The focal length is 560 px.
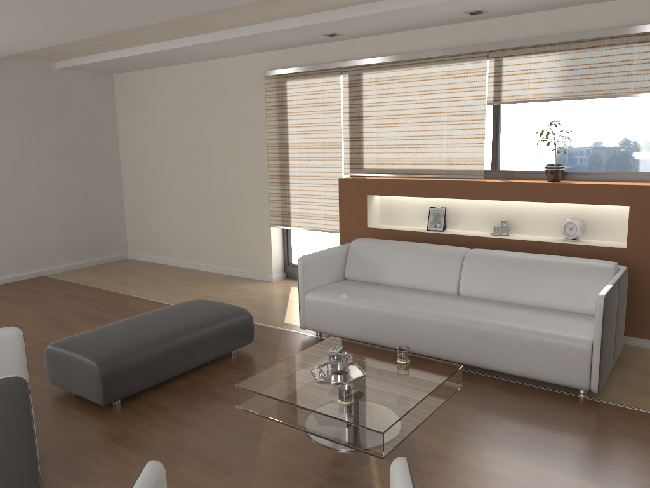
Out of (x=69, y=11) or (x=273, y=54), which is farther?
(x=273, y=54)

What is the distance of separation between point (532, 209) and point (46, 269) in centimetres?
574

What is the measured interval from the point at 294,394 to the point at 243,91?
14.0 feet

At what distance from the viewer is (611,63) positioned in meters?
4.11

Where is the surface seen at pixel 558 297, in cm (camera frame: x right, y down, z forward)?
(161, 37, 390)

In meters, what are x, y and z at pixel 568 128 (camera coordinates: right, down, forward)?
(1.99, -0.95, 4.59)

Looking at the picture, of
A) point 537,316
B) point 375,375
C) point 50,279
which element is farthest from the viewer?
point 50,279

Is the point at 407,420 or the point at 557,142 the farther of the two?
the point at 557,142

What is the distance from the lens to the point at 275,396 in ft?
9.26

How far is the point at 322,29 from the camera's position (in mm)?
4863

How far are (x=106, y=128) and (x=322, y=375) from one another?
579 cm

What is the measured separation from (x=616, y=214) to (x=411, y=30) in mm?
2315

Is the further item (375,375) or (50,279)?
(50,279)

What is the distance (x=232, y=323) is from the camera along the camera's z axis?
407 cm

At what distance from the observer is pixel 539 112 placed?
15.4 feet

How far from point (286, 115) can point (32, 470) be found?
171 inches

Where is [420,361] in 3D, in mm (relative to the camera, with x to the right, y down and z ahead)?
(548, 675, 3229)

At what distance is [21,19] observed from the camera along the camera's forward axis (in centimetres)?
424

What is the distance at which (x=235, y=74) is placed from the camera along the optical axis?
6.28 m

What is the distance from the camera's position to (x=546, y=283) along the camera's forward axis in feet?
13.0

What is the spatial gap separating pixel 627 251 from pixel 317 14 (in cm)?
303

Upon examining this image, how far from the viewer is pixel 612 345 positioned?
3.53m

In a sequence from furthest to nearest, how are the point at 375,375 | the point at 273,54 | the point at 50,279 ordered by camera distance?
the point at 50,279, the point at 273,54, the point at 375,375
